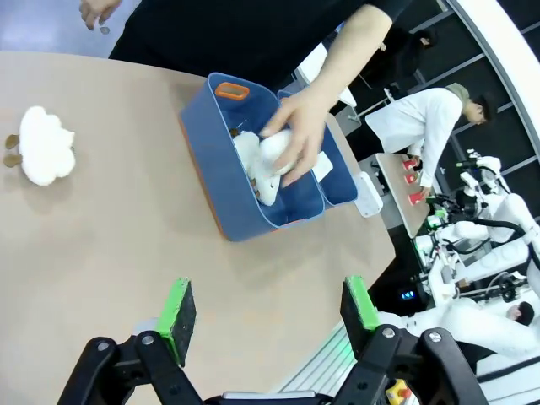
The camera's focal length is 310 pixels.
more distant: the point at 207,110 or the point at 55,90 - The point at 207,110
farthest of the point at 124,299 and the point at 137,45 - The point at 137,45
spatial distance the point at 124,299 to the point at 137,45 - 51.8 centimetres
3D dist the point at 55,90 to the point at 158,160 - 19.2 centimetres
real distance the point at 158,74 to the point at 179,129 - 12.3 centimetres
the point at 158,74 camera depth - 49.9 centimetres
